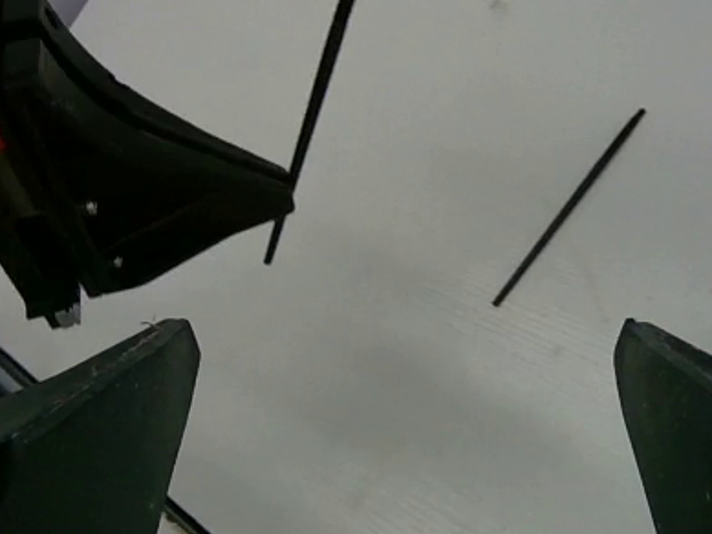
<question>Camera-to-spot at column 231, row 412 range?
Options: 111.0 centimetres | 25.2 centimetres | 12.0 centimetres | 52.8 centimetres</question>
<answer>52.8 centimetres</answer>
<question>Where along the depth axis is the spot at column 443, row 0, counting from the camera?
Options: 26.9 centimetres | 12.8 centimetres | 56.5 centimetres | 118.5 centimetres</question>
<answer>56.5 centimetres</answer>
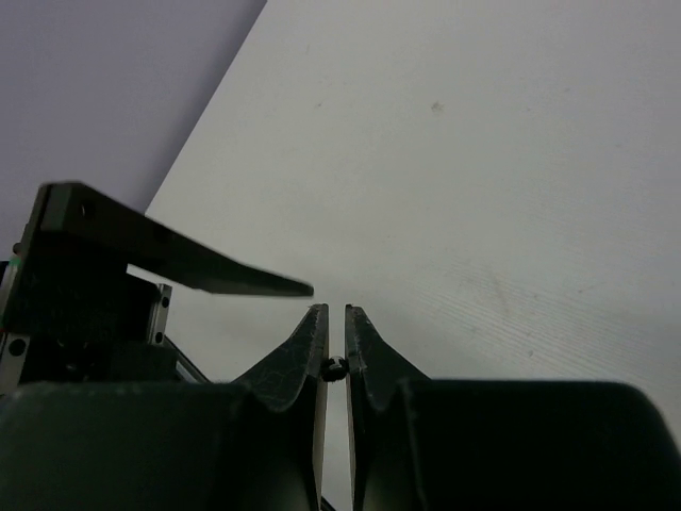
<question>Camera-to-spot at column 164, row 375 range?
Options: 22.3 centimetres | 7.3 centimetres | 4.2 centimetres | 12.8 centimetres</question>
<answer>22.3 centimetres</answer>
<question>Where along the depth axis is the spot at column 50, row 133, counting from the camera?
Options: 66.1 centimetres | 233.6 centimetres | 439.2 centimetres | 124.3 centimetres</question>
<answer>66.1 centimetres</answer>
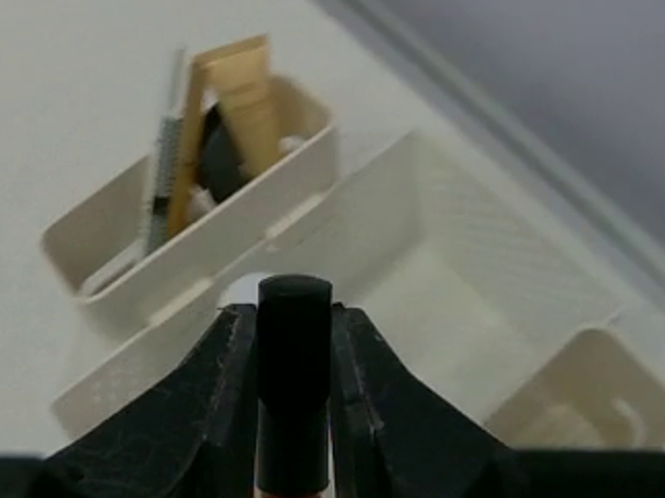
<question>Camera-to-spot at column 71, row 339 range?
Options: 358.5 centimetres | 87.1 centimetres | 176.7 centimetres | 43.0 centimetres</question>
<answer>43.0 centimetres</answer>
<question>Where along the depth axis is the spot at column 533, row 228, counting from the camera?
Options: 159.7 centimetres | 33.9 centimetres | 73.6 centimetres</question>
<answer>33.9 centimetres</answer>
